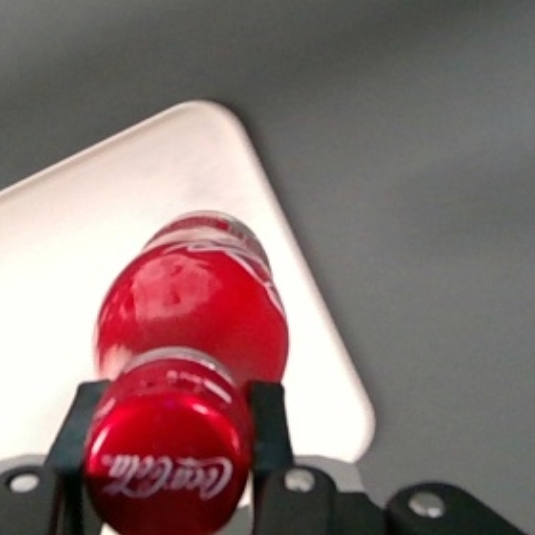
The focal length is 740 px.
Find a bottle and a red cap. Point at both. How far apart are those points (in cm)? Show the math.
Bottle: at (193, 329), depth ≈ 16.7 cm
Red cap: at (167, 444), depth ≈ 12.2 cm
Offset in the image plane ≈ 1.0 cm
Depth offset = 16.7 - 12.2 = 4.5 cm
Total distance = √(offset in the image plane² + depth offset²) = √(1.0² + 4.5²) = 4.6 cm
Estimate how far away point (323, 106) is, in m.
0.483
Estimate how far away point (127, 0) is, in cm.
50.0
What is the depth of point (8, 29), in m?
0.512
